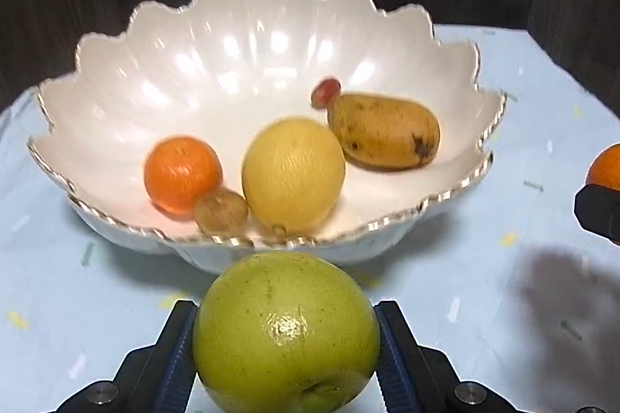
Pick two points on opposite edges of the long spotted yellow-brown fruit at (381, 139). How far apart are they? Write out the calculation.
Real size ~ 4.7 cm
Edges: (378, 171), (387, 97)
Size in the image = sqrt((387 - 378)**2 + (171 - 97)**2) = 75 px
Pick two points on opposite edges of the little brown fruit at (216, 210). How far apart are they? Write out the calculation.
Real size ~ 2.8 cm
Edges: (195, 209), (249, 214)
Size in the image = sqrt((249 - 195)**2 + (214 - 209)**2) = 54 px
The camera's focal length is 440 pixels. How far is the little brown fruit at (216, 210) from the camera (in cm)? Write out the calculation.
Distance from the camera = focal length * real size / size in the image = 440 * 2.8 / 54 = 22.8 cm
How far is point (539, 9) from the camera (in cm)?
44.1
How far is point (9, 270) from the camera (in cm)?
22.0
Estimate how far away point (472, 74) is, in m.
0.254
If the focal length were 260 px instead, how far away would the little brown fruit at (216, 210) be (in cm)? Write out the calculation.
Distance from the camera = focal length * real size / size in the image = 260 * 2.8 / 54 = 13.5 cm
